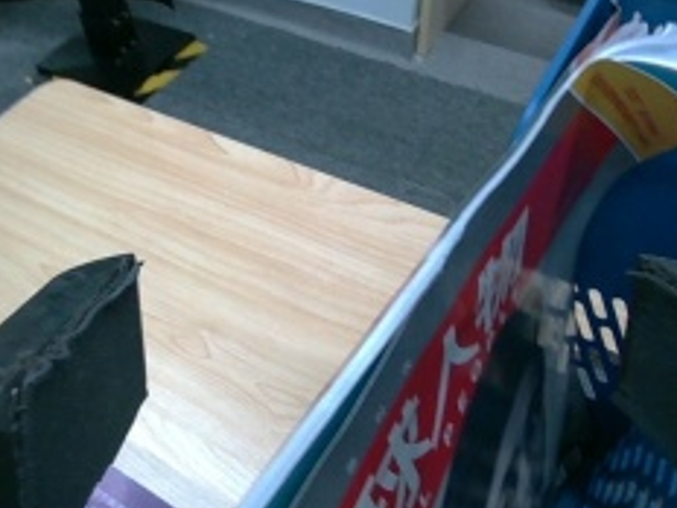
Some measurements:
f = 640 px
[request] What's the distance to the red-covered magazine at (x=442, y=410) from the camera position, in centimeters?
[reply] 14.8 cm.
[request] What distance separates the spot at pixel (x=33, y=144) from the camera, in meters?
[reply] 0.549 m.
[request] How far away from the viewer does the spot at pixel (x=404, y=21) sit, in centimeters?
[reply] 158.8 cm.
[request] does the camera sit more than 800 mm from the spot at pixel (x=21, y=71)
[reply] Yes.
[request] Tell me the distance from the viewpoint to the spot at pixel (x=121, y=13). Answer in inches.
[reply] 60.9 in.
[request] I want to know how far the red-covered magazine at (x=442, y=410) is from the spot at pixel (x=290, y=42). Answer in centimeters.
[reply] 165.5 cm.
